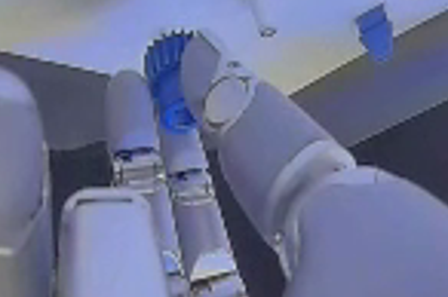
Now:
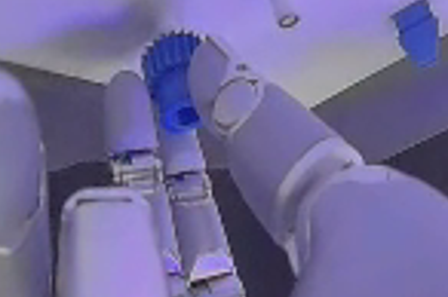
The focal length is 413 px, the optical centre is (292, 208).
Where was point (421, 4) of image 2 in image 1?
[379, 10]
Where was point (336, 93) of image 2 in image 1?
[308, 84]
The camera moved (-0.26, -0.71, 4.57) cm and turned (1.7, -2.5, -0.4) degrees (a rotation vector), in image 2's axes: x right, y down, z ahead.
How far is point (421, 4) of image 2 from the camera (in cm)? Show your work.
In image 1: (379, 10)
Lens distortion: too large to triangulate
Depth ≈ 18.5 cm
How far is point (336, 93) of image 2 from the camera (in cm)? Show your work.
In image 1: (308, 84)
Lens distortion: too large to triangulate
Depth ≈ 27.9 cm
